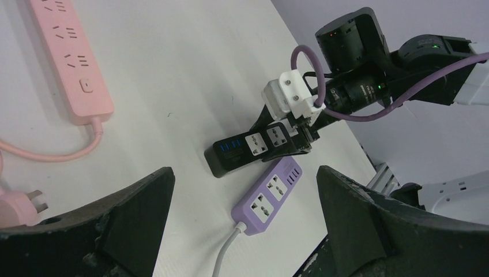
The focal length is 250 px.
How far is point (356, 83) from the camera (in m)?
0.318
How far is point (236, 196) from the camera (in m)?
0.386
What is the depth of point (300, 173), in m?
0.451
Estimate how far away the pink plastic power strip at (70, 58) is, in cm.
28.8
